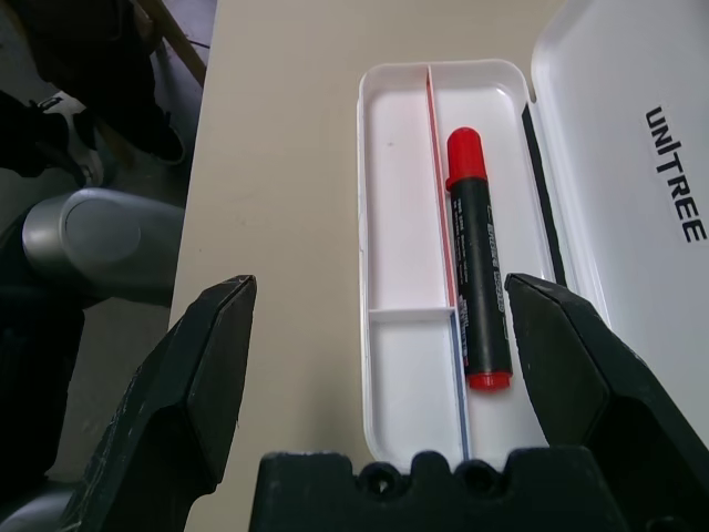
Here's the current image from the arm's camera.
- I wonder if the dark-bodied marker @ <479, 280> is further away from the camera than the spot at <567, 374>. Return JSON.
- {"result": true}
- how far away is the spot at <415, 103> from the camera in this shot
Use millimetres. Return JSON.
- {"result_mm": 236}
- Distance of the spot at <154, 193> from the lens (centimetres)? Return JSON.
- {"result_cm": 114.1}
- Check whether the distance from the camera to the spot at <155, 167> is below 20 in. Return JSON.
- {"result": false}
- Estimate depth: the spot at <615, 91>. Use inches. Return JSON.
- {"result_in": 6.8}
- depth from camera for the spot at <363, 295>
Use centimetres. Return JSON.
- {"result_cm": 19.0}
